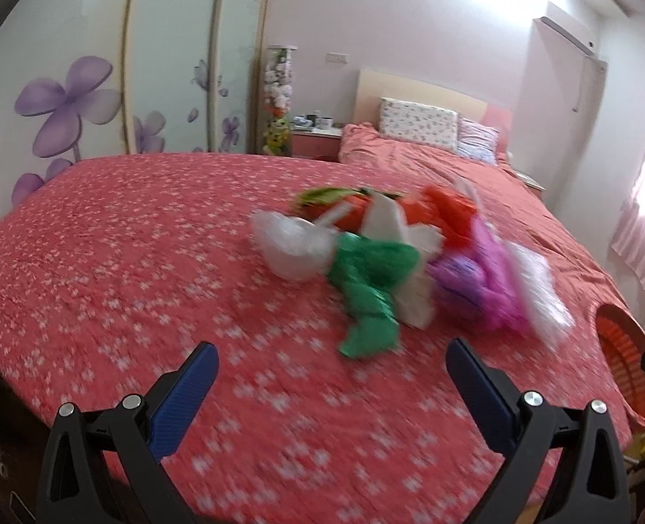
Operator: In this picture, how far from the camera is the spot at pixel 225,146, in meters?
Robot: 1.861 m
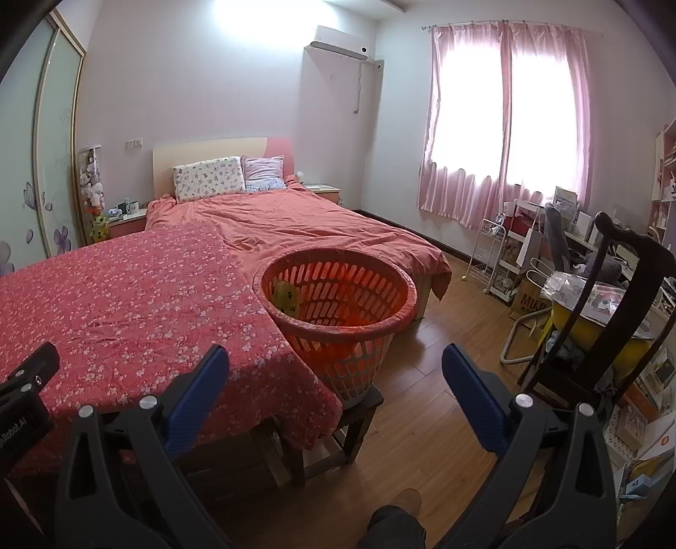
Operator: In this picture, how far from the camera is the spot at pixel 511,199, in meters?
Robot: 1.833 m
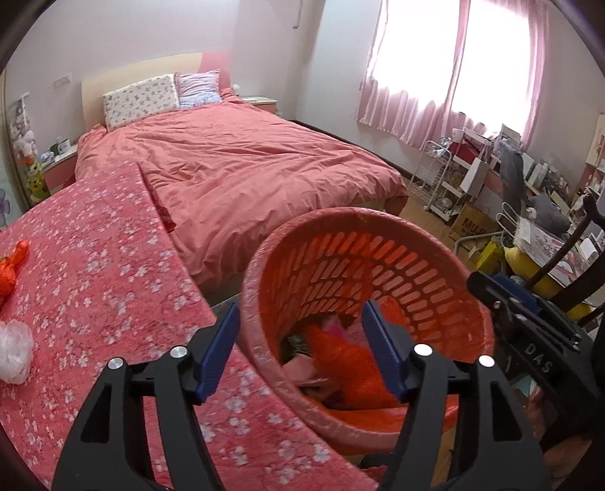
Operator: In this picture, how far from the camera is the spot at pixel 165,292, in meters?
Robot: 0.166 m
